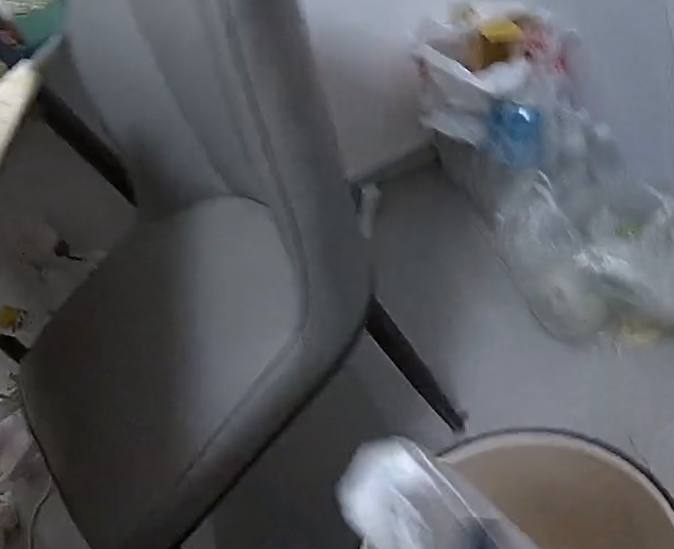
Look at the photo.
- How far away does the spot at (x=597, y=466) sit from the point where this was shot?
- 13.2 inches
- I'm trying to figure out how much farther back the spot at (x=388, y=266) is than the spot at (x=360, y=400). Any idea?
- 7.9 inches
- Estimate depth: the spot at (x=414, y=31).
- 41.8 inches
